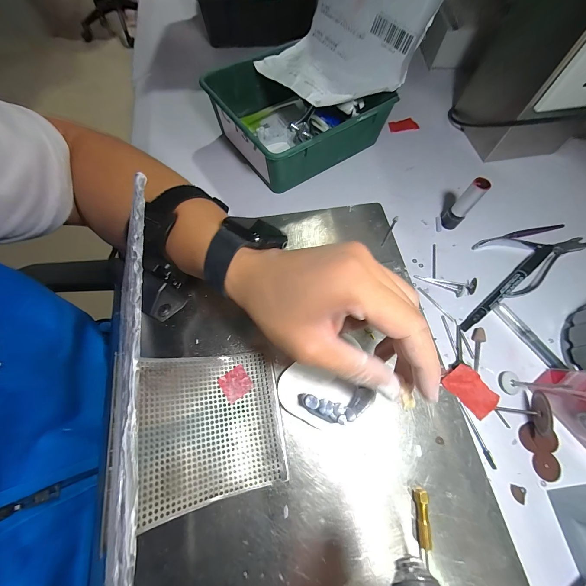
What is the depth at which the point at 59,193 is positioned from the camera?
0.220 meters

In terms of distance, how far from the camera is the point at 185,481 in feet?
0.587

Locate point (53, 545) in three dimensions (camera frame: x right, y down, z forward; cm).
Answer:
(-17.6, 18.5, 19.9)

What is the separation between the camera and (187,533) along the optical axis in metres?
0.191

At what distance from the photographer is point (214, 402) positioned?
210mm

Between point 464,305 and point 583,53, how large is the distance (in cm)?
24.0

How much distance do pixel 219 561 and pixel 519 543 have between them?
0.697ft

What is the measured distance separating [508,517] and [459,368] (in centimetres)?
10.8

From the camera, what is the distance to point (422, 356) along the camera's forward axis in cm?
14.5

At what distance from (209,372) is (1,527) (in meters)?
0.161

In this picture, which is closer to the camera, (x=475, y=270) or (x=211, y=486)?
(x=211, y=486)

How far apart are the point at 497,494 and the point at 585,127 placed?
0.436m

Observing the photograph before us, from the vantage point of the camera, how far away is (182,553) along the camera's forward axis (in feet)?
0.612

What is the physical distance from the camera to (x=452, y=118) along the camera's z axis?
37.0 cm

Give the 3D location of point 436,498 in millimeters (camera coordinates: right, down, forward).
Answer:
(108, 154, 203)

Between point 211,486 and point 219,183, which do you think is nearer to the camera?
point 211,486

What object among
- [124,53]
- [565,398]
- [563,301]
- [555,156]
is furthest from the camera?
[124,53]

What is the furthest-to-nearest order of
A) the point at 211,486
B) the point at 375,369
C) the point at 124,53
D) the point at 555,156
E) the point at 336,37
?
the point at 124,53 → the point at 555,156 → the point at 336,37 → the point at 211,486 → the point at 375,369

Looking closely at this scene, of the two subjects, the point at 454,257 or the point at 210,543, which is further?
the point at 454,257

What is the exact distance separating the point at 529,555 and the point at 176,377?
28.2cm

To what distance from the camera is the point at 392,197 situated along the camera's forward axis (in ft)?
1.041

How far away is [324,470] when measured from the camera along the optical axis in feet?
0.688

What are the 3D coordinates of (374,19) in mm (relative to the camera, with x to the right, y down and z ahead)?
(79, -267, 265)
